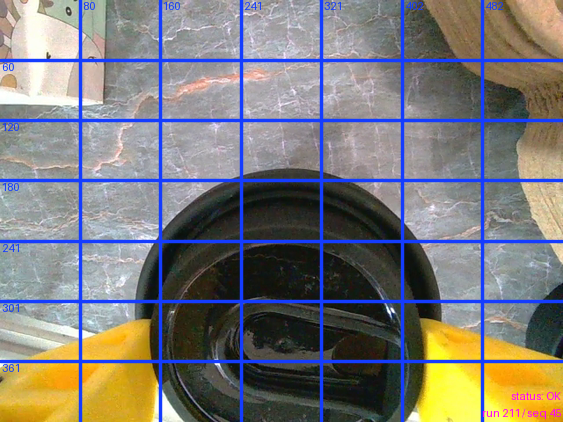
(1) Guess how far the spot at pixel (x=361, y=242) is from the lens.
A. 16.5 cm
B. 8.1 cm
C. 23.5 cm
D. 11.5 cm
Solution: B.
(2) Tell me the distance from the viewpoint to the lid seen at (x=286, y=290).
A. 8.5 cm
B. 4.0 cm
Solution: A.
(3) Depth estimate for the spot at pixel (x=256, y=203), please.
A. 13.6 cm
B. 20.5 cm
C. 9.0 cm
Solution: C.
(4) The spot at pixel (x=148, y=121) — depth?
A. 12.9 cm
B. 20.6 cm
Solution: B.
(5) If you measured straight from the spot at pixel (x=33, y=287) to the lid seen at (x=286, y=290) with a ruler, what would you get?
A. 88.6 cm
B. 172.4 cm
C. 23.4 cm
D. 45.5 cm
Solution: C.
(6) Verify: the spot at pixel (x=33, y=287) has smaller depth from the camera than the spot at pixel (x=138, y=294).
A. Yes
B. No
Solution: B.
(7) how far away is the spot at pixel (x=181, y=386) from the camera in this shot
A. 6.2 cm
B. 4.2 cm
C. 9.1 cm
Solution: C.
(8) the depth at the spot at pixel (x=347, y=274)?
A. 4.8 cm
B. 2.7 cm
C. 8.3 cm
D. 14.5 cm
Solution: C.
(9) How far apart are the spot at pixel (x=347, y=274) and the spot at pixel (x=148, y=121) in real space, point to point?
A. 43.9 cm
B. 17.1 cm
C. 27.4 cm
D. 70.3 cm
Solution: B.
